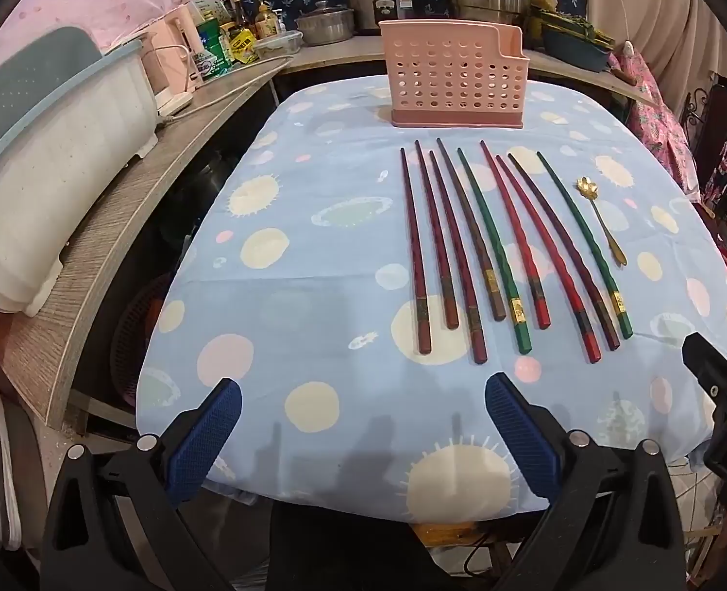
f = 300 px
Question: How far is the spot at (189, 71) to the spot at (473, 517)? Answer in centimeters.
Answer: 89.8

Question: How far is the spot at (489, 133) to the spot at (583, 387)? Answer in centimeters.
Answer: 31.2

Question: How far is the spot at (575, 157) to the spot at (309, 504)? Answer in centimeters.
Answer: 44.3

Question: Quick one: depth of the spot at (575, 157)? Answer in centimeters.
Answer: 27.6

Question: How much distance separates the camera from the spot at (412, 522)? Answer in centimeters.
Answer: 13.6

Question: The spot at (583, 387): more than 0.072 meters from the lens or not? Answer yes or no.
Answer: Yes

